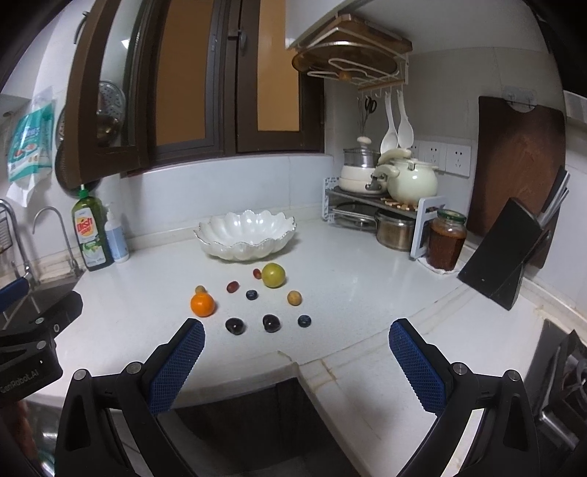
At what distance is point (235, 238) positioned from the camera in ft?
2.238

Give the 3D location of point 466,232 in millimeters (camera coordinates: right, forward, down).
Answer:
(425, 448, -49)

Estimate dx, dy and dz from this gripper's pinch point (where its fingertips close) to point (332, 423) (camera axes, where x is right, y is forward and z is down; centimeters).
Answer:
(4.0, 7.3, 15.9)

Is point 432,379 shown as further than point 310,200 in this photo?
No

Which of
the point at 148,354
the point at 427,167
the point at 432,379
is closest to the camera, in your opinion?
the point at 432,379

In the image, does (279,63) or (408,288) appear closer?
(408,288)

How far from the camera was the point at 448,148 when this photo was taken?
512 millimetres

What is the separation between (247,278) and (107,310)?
33.8cm

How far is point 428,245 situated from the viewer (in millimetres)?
533

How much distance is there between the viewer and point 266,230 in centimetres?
70.4

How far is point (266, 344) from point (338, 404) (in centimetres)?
14.3

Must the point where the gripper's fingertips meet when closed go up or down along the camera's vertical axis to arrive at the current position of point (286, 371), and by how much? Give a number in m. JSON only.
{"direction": "down", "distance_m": 0.127}

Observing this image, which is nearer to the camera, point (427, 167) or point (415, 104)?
point (427, 167)

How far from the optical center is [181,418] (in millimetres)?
242

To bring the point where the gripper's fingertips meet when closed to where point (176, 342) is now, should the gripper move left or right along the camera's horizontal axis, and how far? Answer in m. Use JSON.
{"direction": "left", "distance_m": 0.052}

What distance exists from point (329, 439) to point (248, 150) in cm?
83.6

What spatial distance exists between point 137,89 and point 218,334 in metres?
0.733

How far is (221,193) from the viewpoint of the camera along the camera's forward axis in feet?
2.333

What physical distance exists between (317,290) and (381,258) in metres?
0.228

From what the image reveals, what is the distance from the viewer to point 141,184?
575 millimetres

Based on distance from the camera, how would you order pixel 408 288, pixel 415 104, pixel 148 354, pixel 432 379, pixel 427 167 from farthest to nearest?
pixel 415 104 → pixel 427 167 → pixel 408 288 → pixel 148 354 → pixel 432 379

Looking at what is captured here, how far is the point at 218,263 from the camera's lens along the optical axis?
55.5 centimetres

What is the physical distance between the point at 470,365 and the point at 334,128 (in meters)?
0.850

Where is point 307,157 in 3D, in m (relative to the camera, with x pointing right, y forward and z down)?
(0.040, 0.781, -0.347)

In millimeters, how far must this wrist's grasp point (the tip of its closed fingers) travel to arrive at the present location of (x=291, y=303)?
278

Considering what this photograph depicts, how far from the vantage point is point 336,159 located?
32.67 inches

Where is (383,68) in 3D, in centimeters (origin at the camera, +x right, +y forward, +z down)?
(25.7, 46.8, -54.6)
